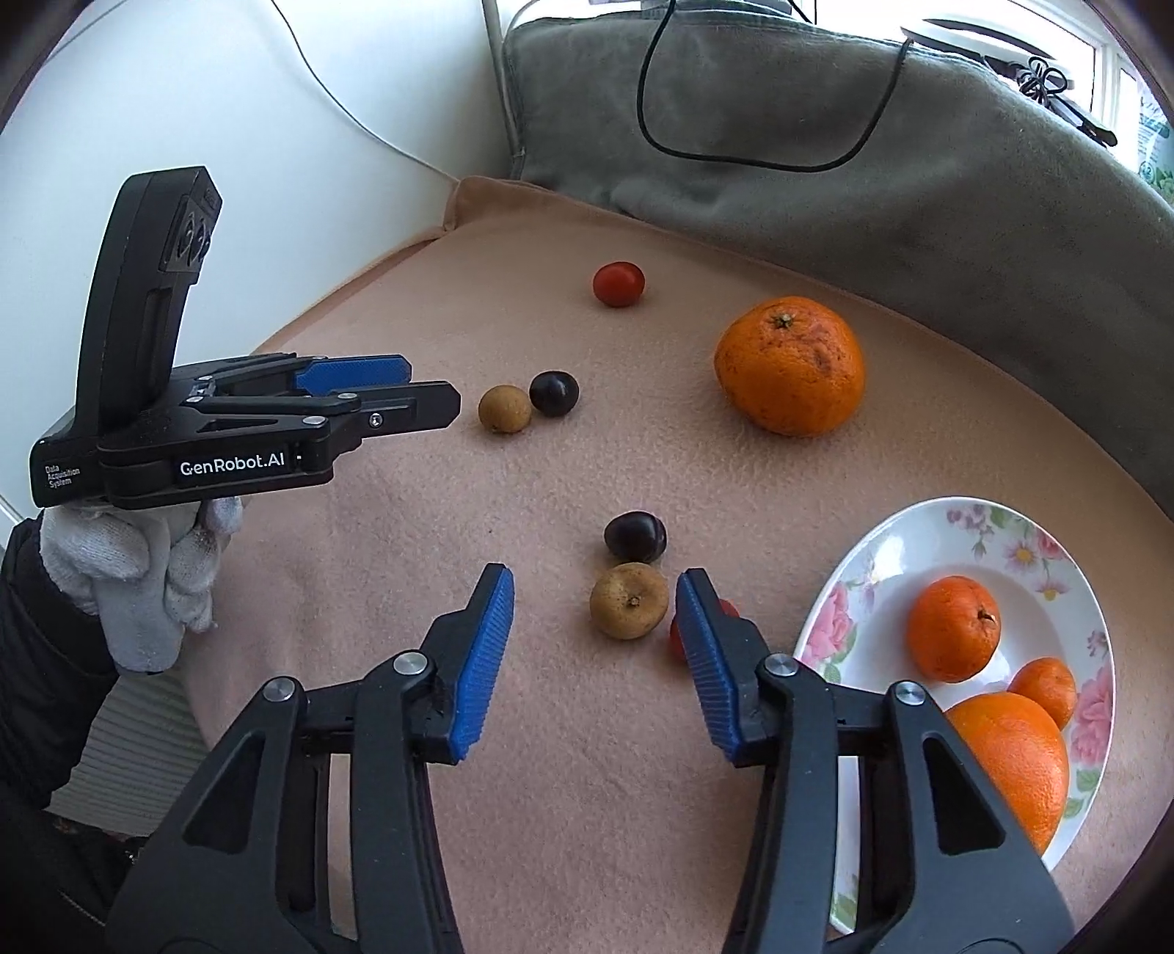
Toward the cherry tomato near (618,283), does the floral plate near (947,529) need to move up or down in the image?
Up
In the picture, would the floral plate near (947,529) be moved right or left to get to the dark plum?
Left
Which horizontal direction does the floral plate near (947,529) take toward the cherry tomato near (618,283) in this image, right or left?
Left
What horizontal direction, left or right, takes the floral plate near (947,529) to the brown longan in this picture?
Left
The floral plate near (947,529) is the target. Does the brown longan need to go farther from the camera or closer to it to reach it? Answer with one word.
Closer
